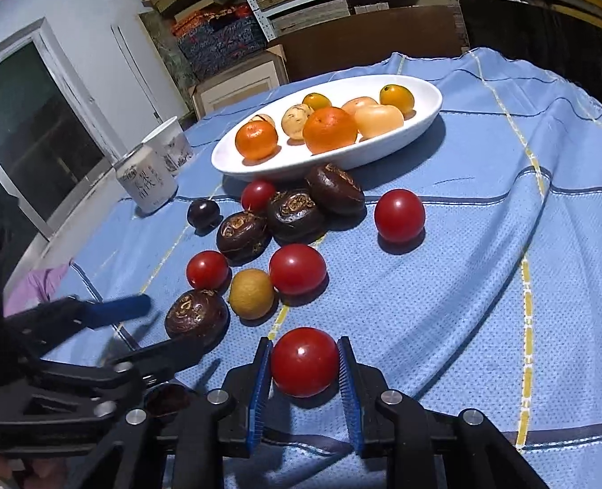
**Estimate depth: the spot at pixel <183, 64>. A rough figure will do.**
137 centimetres

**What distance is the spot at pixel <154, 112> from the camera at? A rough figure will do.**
130 centimetres

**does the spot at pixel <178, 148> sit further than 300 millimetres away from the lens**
Yes

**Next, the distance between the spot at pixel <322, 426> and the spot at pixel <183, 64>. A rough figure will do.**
194 centimetres

